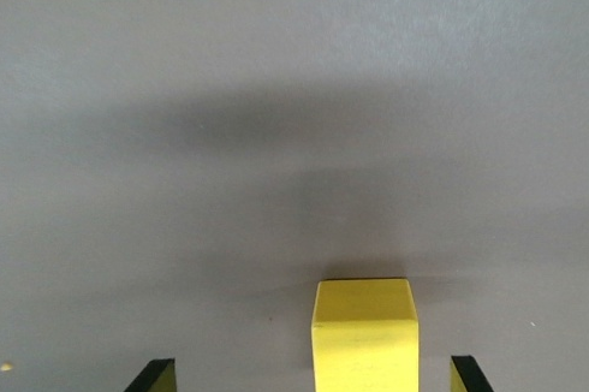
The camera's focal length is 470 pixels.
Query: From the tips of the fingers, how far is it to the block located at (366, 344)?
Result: The gap is 59 millimeters.
